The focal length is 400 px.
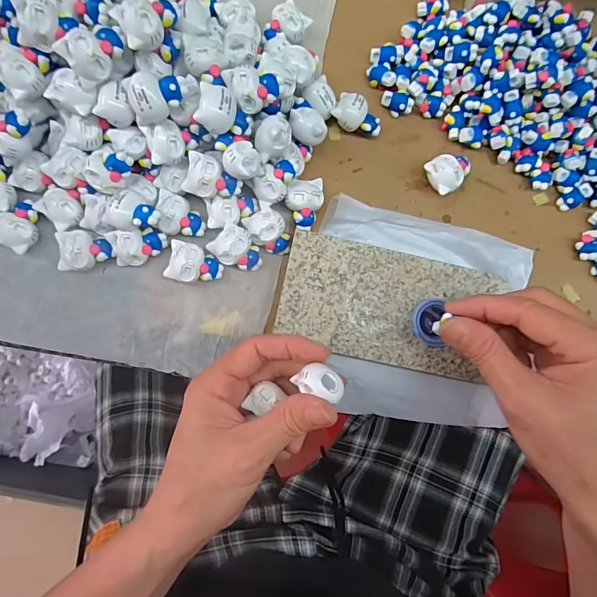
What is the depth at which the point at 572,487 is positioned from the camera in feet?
0.634

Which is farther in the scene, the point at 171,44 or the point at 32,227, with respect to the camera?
the point at 32,227

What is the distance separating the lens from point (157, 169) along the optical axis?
264 mm

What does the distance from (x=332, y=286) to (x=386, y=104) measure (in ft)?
0.470

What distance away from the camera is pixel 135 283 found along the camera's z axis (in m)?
0.269

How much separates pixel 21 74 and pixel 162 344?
0.577 feet

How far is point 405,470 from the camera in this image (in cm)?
41.3

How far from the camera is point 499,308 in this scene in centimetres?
21.5

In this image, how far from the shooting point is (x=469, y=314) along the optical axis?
0.738ft

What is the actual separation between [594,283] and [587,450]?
0.532ft

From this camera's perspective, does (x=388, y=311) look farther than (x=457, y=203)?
No

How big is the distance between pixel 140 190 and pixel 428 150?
205 mm

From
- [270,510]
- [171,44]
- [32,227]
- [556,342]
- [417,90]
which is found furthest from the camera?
[270,510]

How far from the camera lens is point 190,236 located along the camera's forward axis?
0.881 ft

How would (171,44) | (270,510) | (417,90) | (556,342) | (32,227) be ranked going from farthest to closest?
(270,510), (417,90), (32,227), (171,44), (556,342)

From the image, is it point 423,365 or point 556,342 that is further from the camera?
point 423,365

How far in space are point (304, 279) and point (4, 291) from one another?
0.195 m

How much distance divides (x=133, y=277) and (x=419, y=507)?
34.5 centimetres

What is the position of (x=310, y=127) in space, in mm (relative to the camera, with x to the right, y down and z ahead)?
(7, -109, 258)

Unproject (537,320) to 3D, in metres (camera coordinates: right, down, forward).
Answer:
(0.120, 0.011, 0.202)

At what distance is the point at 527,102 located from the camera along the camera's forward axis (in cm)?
28.9

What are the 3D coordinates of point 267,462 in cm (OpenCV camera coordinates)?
(-1.6, 8.4, 20.5)

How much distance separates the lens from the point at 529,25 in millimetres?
282
